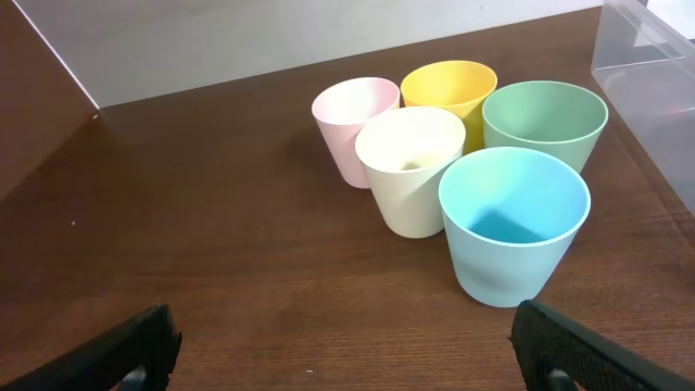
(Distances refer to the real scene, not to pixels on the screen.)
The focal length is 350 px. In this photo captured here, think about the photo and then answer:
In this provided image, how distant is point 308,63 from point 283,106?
14.0 cm

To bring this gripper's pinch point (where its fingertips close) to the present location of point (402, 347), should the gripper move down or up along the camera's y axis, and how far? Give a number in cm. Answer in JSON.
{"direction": "down", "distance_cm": 6.4}

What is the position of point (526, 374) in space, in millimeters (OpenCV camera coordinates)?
(45, 46, 90)

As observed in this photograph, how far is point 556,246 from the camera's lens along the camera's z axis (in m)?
0.172

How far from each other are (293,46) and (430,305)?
495 millimetres

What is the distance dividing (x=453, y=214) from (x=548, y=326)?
0.157 m

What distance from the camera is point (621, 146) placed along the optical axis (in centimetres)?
31.1

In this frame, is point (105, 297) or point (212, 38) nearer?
point (105, 297)

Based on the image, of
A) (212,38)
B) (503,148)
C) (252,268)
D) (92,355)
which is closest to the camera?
(92,355)

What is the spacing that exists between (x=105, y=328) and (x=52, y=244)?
0.173 meters

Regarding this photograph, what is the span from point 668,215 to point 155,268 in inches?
16.70

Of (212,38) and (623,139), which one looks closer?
(623,139)

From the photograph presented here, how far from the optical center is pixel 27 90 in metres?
0.557

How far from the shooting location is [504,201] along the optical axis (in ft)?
0.794

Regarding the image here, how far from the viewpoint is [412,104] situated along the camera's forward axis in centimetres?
29.7

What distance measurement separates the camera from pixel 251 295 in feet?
0.932

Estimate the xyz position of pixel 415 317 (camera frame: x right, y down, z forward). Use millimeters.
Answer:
(45, 83, 241)

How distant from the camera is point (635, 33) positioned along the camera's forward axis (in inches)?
11.96

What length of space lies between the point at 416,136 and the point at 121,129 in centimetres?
52.8

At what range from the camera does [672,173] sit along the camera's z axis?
26.8 cm

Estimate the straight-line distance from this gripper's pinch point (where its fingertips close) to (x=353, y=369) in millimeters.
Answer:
152

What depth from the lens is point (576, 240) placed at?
256mm

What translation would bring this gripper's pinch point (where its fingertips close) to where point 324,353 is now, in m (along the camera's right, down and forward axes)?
(-0.016, 0.072, 0.142)

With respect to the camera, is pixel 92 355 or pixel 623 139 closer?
pixel 92 355

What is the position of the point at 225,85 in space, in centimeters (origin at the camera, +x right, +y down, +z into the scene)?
(-21.9, -19.5, 61.9)

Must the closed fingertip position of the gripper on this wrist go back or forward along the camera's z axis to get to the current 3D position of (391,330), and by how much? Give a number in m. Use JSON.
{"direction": "forward", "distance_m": 0.143}

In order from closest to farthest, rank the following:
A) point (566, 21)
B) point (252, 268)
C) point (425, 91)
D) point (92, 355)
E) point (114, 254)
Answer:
1. point (92, 355)
2. point (252, 268)
3. point (425, 91)
4. point (114, 254)
5. point (566, 21)
